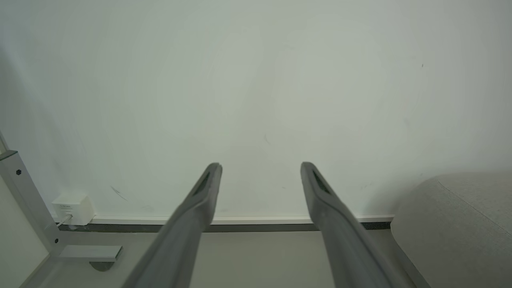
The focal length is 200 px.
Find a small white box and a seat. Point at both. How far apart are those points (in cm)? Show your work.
Small white box: pixel (74, 208), depth ≈ 58.3 cm
Seat: pixel (456, 228), depth ≈ 41.7 cm
Difference in the image plane ≈ 101.9 cm
Depth difference = 58.3 - 41.7 = 16.6 cm
Distance = sqrt(difference in the image plane^2 + depth difference^2) = sqrt(101.9^2 + 16.6^2) = 103.2 cm
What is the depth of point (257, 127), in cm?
55.1
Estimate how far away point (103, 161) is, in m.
0.57
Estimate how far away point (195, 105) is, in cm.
51.4
